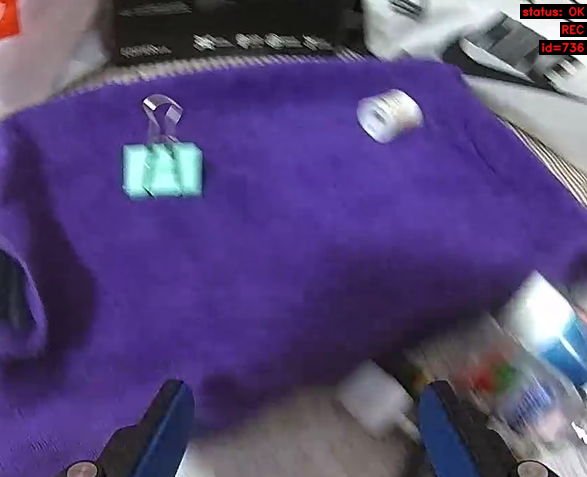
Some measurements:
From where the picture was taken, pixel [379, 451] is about sixteen centimetres away.
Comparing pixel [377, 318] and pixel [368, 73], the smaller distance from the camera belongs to pixel [377, 318].
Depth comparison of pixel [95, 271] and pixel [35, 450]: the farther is pixel [95, 271].
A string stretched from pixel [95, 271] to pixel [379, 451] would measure sixteen centimetres.
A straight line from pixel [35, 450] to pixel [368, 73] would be thirty-two centimetres long.
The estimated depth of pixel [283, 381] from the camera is fifteen centimetres.
